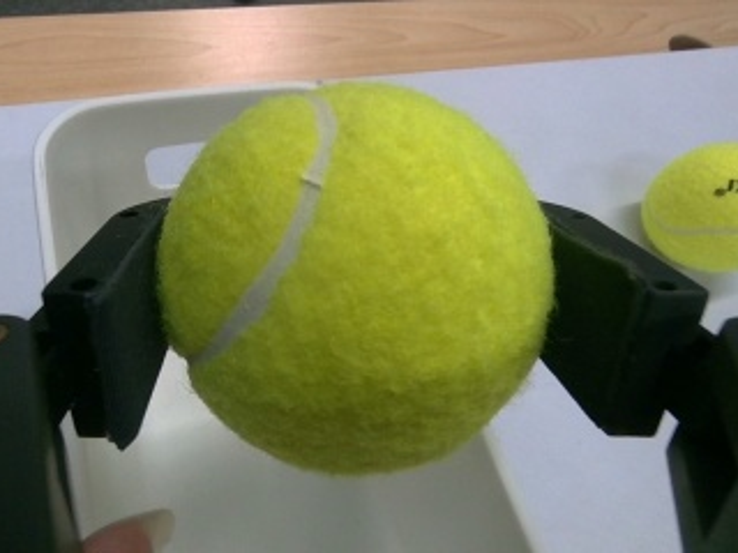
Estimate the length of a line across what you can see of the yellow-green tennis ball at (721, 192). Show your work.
True span ≈ 6.3 cm
Opposite edges: (721, 144), (721, 270)
Span in pixels = 270 - 144 = 126 px
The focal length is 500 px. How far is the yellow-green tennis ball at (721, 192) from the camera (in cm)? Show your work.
Depth = focal length * true span / span in pixels = 500 * 6.3 / 126 = 25.0 cm
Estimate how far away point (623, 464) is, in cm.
22.2
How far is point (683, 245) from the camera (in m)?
0.252
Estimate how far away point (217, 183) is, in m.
0.063
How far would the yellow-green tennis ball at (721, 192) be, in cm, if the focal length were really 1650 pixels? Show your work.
Depth = focal length * true span / span in pixels = 1650 * 6.3 / 126 = 82.5 cm
